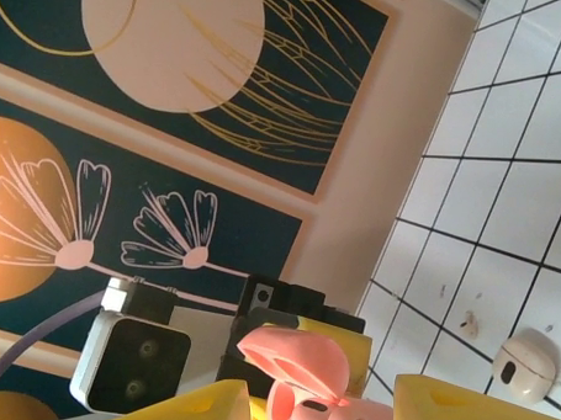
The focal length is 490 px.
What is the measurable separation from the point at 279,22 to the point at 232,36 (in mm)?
74

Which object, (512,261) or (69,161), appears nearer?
(512,261)

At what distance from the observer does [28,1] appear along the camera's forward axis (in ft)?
2.191

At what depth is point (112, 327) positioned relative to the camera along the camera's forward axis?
0.695 ft

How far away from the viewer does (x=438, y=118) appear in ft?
2.358

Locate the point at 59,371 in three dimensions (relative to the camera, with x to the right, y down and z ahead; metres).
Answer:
(-0.324, 0.238, 0.727)

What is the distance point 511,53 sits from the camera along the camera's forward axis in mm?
601

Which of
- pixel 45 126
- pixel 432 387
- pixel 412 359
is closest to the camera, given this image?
pixel 432 387

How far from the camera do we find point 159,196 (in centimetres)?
73.2

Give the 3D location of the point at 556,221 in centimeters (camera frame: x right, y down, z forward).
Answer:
(25.3, 1.0, 42.9)

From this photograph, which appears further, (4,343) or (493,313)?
(4,343)

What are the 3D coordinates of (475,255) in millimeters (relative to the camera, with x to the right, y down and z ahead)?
(214, 50, 520)

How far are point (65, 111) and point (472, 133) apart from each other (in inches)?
21.68

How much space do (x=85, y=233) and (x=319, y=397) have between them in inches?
25.50

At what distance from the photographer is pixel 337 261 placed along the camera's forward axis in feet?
2.607

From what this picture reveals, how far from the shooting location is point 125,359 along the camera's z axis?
0.699 feet

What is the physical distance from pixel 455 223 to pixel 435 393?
534 mm

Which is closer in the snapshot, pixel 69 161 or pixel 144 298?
pixel 144 298

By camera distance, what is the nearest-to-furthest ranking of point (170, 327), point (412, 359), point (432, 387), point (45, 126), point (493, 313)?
point (432, 387), point (170, 327), point (493, 313), point (412, 359), point (45, 126)

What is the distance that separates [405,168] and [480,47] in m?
0.216

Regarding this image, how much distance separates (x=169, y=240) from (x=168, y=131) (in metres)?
0.163

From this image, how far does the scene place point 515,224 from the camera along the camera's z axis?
477 mm

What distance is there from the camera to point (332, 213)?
0.785 m
